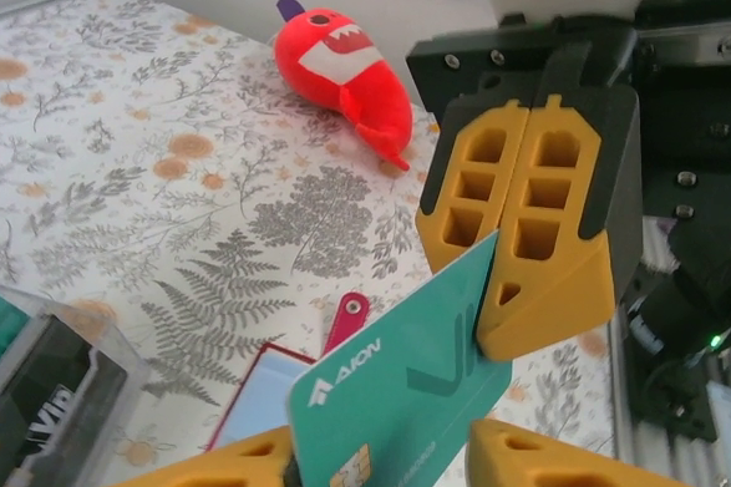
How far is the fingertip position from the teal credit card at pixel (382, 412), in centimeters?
0.7 cm
